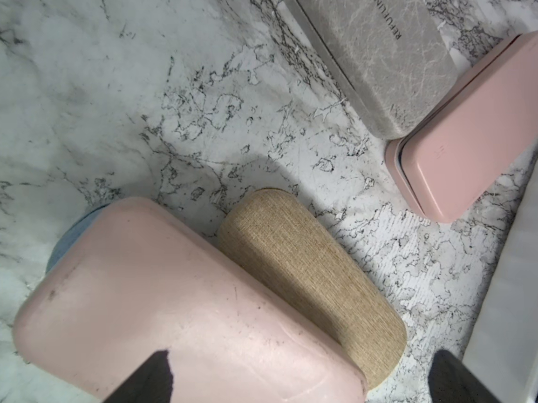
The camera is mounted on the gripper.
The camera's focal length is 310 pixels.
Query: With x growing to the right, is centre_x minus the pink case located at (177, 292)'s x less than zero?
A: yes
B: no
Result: B: no
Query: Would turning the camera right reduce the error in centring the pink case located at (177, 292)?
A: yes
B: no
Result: B: no
